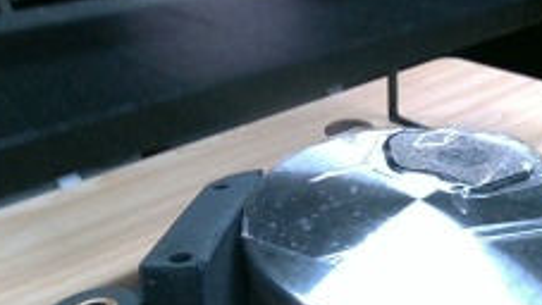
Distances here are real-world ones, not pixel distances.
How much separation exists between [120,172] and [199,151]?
60 mm

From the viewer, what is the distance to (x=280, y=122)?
1.522ft

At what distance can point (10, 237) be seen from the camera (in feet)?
1.113

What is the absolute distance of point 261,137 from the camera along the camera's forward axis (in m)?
0.439

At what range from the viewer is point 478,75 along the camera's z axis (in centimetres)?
53.2

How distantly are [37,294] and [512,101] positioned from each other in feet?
1.332

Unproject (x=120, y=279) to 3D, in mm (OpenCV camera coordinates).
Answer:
(-79, 69, 289)

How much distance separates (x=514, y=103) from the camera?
1.495 ft

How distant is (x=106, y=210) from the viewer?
1.167 feet

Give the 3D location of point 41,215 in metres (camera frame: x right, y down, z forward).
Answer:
(-0.145, 0.042, 0.359)

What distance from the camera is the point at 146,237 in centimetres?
32.2

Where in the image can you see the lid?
(426, 251)

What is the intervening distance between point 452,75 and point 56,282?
42.3 centimetres

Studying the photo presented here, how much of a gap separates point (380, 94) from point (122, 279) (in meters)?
0.315

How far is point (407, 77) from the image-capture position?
0.547 metres
